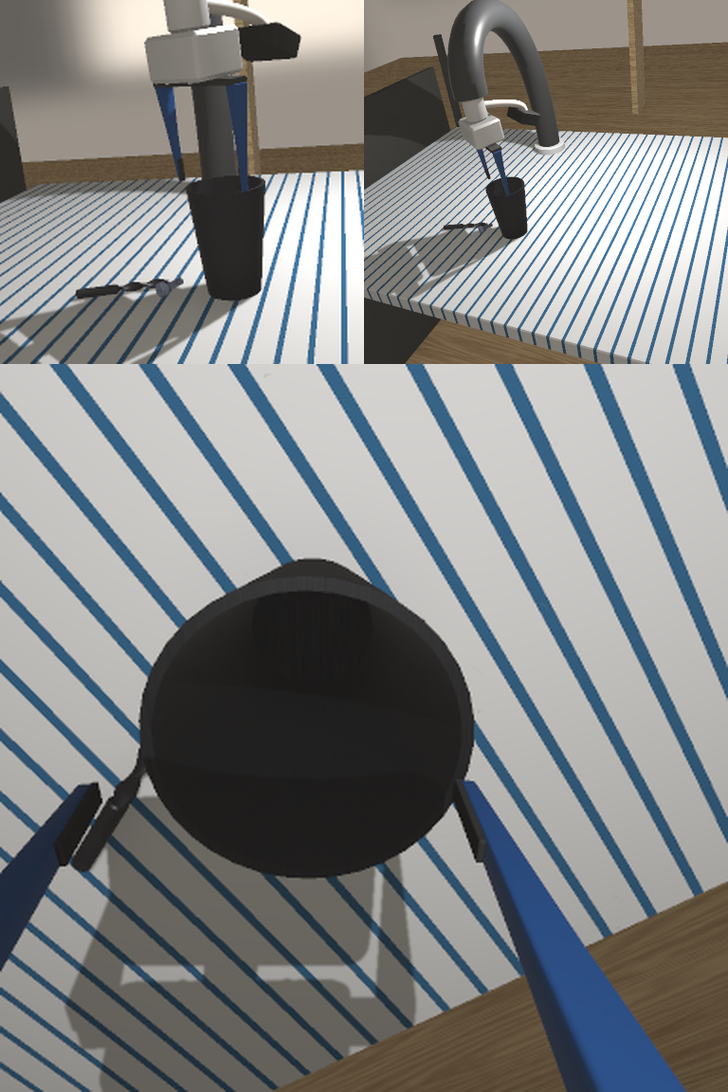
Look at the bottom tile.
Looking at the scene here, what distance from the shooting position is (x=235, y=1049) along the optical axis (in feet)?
1.140

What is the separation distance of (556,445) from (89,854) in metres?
0.272

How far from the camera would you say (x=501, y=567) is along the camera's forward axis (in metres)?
0.234

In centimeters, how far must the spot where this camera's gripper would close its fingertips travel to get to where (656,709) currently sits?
20.3

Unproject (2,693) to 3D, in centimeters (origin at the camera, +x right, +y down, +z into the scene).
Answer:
(-16.3, -1.6, 23.9)

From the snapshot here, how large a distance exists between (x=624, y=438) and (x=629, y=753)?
137 mm

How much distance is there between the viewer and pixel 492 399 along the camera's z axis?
8.19 inches

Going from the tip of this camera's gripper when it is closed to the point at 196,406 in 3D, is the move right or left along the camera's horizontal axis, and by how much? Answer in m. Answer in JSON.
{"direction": "left", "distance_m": 0.040}

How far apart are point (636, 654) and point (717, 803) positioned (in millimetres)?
96

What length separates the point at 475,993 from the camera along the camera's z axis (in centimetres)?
33.9

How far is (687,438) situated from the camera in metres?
0.220

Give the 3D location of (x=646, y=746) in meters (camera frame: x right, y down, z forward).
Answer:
(0.132, 0.008, 0.275)

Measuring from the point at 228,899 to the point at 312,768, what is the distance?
0.143 meters

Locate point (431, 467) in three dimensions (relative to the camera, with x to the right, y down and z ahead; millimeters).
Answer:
(25, -99, 216)

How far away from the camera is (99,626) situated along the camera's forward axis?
23.1cm

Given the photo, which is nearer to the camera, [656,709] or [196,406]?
[196,406]

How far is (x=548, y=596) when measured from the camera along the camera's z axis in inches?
9.47

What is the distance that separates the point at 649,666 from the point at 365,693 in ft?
0.430

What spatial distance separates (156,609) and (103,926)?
183mm

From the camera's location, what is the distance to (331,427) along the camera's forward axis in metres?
0.207

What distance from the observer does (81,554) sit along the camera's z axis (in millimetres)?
218
